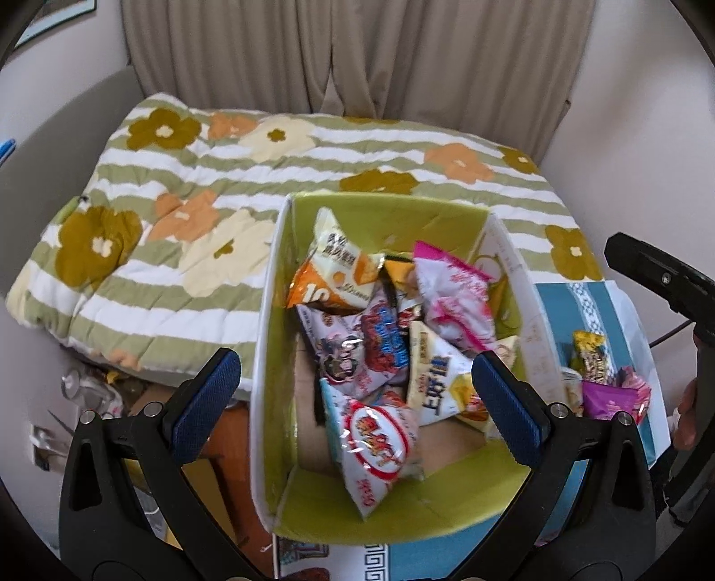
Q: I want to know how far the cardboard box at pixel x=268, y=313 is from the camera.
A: 19.5 cm
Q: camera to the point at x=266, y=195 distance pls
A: 72.8 cm
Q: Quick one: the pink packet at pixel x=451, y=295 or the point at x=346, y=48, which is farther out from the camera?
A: The point at x=346, y=48
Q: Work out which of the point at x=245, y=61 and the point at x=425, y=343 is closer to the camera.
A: The point at x=425, y=343
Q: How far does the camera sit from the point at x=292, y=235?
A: 28.7 cm
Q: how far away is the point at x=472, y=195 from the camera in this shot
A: 84.4 cm
